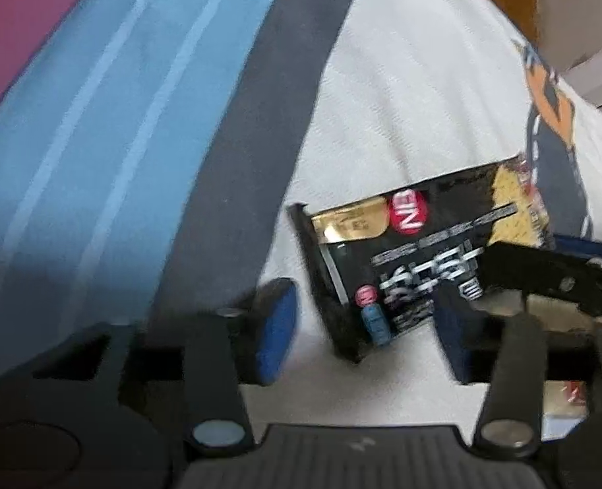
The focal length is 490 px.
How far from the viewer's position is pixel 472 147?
0.695 ft

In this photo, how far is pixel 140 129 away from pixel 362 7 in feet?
0.39

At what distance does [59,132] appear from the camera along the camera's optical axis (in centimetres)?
13.1

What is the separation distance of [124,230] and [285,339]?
5.4 centimetres

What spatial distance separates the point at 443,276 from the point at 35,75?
5.88 inches

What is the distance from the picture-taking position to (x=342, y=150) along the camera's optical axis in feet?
0.58

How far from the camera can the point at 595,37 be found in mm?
974

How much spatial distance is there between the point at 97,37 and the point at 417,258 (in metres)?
0.13

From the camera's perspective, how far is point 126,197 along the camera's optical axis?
137 millimetres

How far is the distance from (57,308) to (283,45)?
12.3cm

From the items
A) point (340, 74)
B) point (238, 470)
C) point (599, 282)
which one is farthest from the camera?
point (340, 74)

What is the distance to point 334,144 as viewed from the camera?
0.18m

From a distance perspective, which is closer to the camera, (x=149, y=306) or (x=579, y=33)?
(x=149, y=306)

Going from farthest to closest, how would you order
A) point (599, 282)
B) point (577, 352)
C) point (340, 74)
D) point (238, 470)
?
point (340, 74)
point (599, 282)
point (577, 352)
point (238, 470)

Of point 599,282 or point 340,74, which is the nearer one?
point 599,282

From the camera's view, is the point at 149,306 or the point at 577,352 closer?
the point at 577,352

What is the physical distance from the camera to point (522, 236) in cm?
18.3

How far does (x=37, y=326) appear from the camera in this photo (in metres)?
0.12

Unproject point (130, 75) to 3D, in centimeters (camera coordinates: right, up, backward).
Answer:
(-5.6, 5.2, -14.5)

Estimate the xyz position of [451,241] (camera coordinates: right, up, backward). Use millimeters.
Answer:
(53, 0, -169)

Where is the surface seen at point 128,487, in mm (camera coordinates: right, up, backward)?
(-22, -31, -54)

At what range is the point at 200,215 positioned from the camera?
0.15 meters
